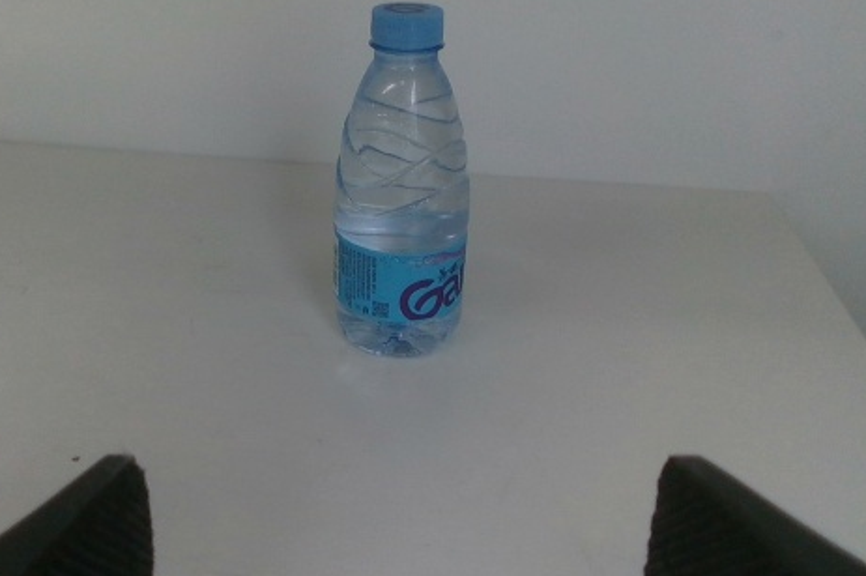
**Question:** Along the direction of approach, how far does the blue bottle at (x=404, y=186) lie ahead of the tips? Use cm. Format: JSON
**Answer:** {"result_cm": 27.0}

